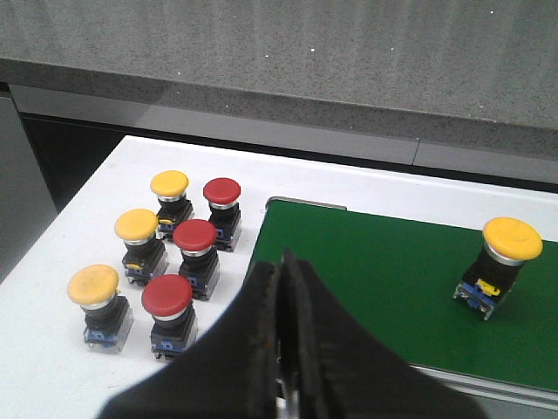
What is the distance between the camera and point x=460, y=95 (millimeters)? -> 553 millimeters.
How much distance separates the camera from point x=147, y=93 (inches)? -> 23.1 inches.
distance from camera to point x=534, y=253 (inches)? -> 11.7 inches.
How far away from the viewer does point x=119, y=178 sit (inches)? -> 21.9 inches.
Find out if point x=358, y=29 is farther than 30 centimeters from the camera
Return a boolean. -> True
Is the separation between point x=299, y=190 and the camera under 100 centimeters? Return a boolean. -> True
